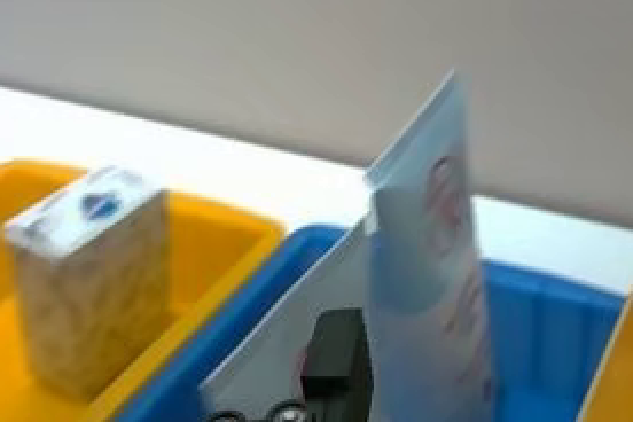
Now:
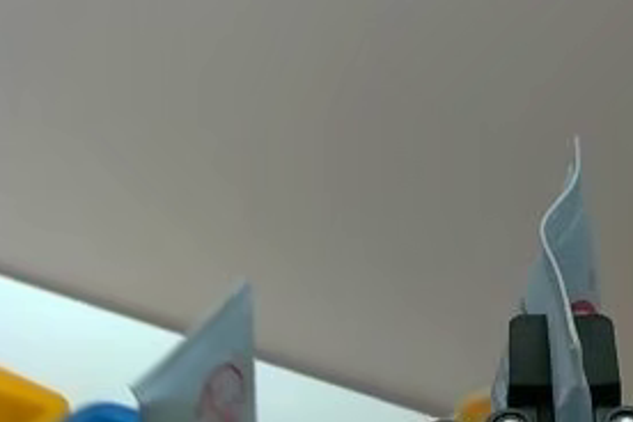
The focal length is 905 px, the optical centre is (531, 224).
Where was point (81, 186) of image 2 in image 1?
[254, 34]
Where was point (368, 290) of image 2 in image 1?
[548, 108]
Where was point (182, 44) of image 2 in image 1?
out of view
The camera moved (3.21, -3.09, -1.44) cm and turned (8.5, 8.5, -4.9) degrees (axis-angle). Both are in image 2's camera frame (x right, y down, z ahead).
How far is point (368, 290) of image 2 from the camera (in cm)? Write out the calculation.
Match in image 1: (548, 108)
Lens distortion: small
Without the rotation = (548, 108) rotated by (-8.5, -8.5, 4.9) degrees = (418, 239)
Parallax in y = 239 - 290 = -51 px
Pixels from centre = 239 - 224 = 15 px
Depth = (focal length * move down - pixels from centre * move ahead) / parallax = (905 * (-3.09) - 15 * (-1.44)) / (-51) = (-2796.45 - (-21.6)) / (-51) = -2774.85 / (-51) = 54.4 cm
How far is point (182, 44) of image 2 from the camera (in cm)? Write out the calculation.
Match in image 1: out of view, so can't triangulate
Depth ~ 49.7 cm
